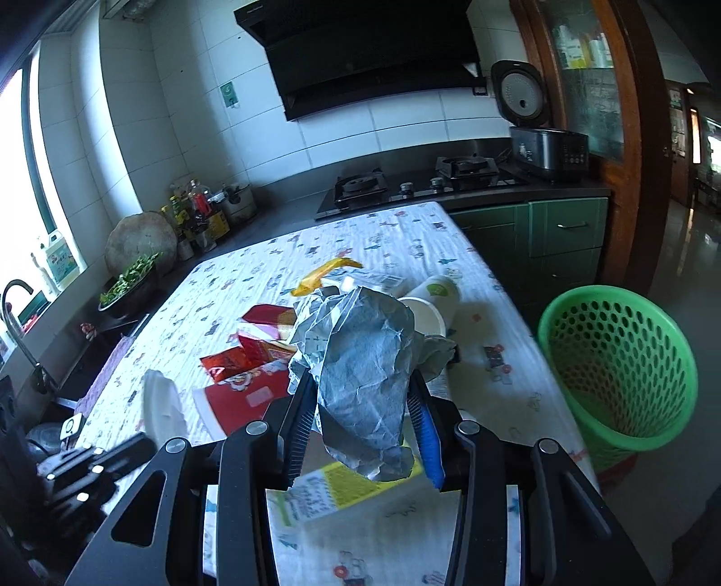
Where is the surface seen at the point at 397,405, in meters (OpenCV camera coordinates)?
(0.014, 0.035, 0.095)

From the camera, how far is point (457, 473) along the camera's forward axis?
63 millimetres

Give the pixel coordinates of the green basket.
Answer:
(622,361)

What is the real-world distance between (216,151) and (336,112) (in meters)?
0.617

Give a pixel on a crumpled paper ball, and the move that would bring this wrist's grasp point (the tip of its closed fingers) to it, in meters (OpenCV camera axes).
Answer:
[365,365], offset (0.001, -0.016, -0.032)

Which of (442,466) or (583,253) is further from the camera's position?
(583,253)

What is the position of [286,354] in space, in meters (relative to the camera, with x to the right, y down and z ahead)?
(-0.079, 0.052, 0.293)

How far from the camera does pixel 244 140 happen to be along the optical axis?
1.063 meters

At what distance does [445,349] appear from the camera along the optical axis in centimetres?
12.7

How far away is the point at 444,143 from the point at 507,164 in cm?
30.4

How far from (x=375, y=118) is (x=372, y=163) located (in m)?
0.218

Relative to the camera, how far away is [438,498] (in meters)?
0.172

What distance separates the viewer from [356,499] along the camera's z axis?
0.144 meters

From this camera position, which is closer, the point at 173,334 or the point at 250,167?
the point at 173,334

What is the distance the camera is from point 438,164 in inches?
38.90

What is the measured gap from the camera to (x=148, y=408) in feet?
0.469

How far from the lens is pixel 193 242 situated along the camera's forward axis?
3.217 feet

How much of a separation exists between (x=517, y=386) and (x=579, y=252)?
3.055 feet
